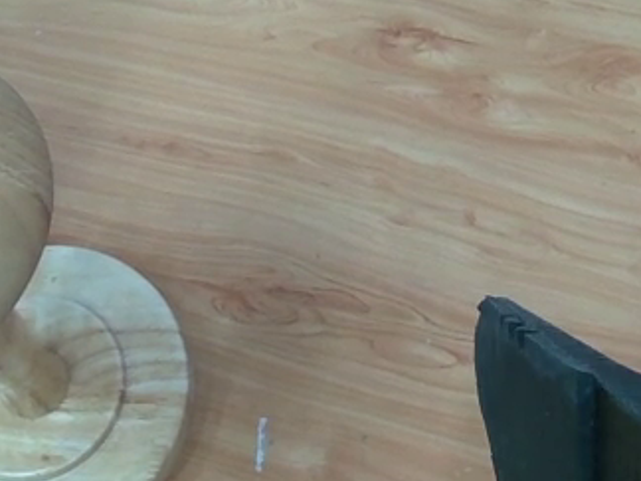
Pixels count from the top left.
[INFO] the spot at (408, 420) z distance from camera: 17.0 inches
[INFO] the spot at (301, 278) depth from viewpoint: 18.2 inches
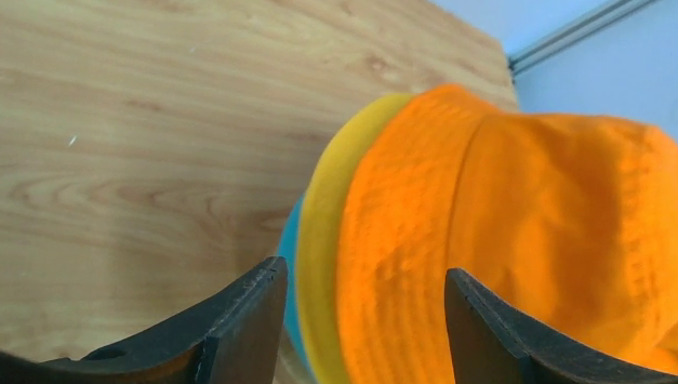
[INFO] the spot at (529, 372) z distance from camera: 2.7 inches
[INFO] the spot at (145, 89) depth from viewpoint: 13.6 inches
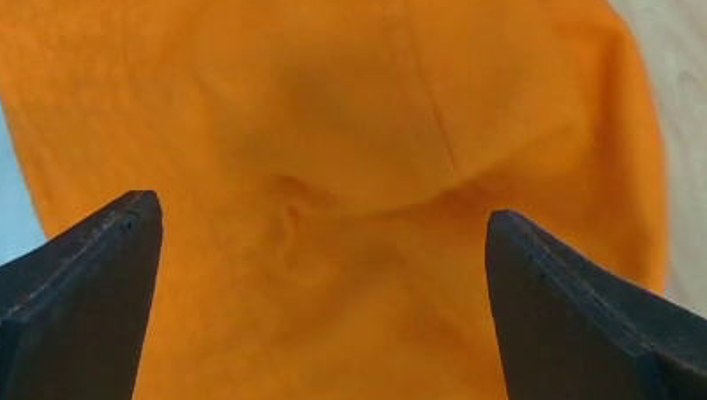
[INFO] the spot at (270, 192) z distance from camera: 7.8 inches
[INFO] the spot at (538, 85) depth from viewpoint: 7.0 inches
